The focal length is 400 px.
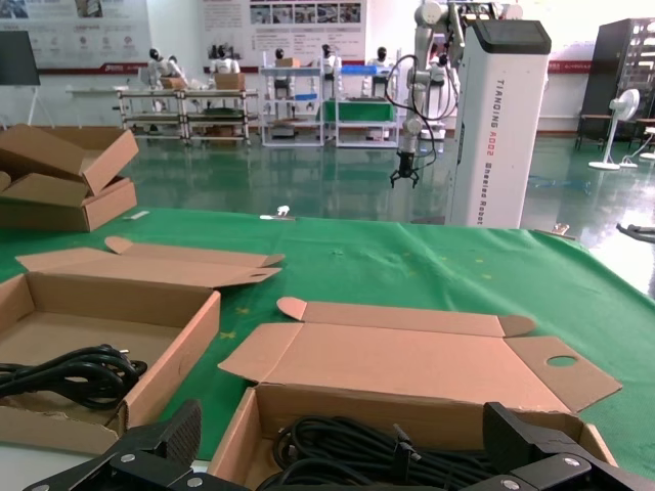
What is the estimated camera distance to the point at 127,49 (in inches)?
221.50

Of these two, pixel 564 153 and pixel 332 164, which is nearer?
pixel 332 164

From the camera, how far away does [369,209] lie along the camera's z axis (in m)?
3.186

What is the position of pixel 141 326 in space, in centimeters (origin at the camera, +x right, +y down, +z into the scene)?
(-21.9, 9.3, 46.5)

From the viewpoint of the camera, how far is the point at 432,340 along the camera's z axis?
0.436 m

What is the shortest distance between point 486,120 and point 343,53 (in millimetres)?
4407

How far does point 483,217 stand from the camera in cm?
158.3

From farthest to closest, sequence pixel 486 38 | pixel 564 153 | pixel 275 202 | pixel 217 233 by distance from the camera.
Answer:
pixel 564 153 > pixel 275 202 > pixel 486 38 > pixel 217 233

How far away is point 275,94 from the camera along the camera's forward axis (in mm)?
5294

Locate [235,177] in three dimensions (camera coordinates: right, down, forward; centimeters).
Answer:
(-95.1, -70.8, 408.4)

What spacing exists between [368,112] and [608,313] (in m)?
4.597

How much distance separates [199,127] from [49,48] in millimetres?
2458

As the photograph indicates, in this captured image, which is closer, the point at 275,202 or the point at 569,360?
the point at 569,360

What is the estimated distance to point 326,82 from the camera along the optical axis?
500.8 centimetres

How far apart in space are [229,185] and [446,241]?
333.9 cm

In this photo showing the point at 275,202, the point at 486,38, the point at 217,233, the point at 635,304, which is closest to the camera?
the point at 635,304

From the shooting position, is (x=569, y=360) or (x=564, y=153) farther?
(x=564, y=153)

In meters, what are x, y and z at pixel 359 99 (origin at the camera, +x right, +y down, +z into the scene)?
(0.366, -1.773, 4.818)

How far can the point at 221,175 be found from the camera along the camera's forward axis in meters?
4.165

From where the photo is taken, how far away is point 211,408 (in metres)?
0.350

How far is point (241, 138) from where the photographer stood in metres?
5.354

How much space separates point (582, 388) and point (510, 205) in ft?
4.526

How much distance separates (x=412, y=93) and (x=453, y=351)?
166.6 cm
